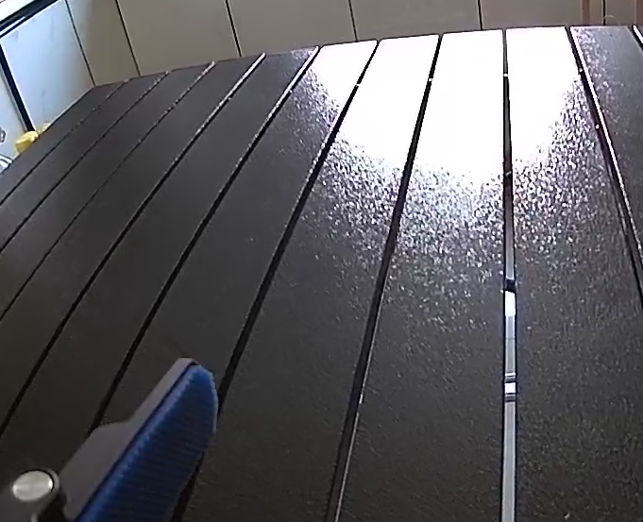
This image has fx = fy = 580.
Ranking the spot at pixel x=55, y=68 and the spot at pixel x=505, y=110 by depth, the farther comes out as the spot at pixel x=55, y=68.
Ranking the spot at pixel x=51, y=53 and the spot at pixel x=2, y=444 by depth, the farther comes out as the spot at pixel x=51, y=53.
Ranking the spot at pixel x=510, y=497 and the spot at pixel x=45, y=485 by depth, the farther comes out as the spot at pixel x=510, y=497.
